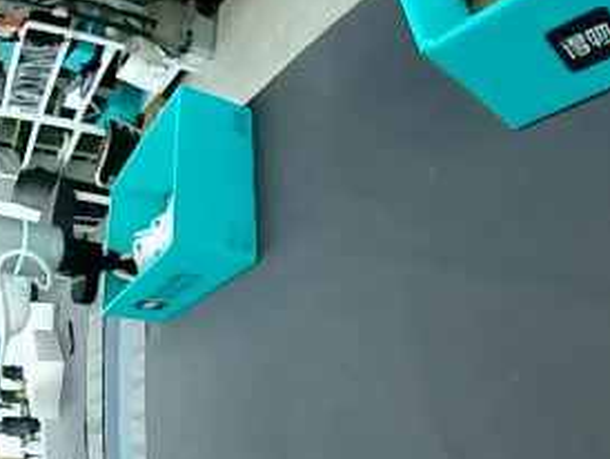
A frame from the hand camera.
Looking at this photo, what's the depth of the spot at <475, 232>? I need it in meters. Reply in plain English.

The estimated depth of the spot at <475, 232> from the camera is 0.41 m.

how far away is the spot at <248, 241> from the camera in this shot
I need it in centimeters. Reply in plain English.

The estimated depth of the spot at <248, 241> from the camera is 70 cm.

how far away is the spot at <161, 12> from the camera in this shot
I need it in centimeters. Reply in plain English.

Seen from the camera, the spot at <161, 12> lies at a depth of 315 cm.

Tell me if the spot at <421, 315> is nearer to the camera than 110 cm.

yes

